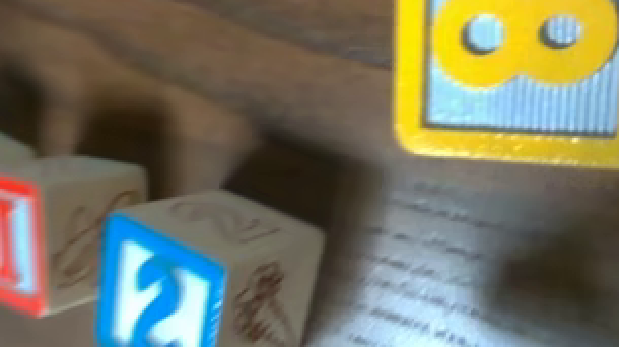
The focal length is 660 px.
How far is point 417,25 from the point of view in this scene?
0.081 meters

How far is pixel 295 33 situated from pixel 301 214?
0.035 m

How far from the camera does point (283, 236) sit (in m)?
0.122

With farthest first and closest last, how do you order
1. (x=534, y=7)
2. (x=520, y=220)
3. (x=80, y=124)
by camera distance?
1. (x=80, y=124)
2. (x=520, y=220)
3. (x=534, y=7)

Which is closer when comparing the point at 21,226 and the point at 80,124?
the point at 21,226

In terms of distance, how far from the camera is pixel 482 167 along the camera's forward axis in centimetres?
11.0

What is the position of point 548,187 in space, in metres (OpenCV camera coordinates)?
(0.037, 0.002, 0.104)

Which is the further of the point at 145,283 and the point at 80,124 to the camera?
the point at 80,124

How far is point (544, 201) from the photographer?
0.105 m

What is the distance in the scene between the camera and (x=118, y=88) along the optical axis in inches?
6.24

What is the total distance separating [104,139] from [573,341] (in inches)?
4.56

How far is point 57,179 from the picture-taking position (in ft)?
0.451

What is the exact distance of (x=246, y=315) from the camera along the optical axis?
0.114 m

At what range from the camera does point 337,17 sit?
12.2 centimetres

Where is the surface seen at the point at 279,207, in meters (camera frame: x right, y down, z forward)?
(-0.006, 0.007, 0.135)

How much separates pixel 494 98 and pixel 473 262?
0.042 metres

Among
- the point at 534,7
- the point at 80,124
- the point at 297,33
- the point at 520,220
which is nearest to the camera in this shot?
the point at 534,7

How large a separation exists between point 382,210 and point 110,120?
7.6 cm

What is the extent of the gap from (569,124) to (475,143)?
0.010 metres

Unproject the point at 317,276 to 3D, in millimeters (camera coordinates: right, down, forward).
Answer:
(1, 21, 131)

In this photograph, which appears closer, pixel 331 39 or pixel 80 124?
pixel 331 39

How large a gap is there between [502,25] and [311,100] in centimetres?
5.6

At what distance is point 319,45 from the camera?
0.125 metres
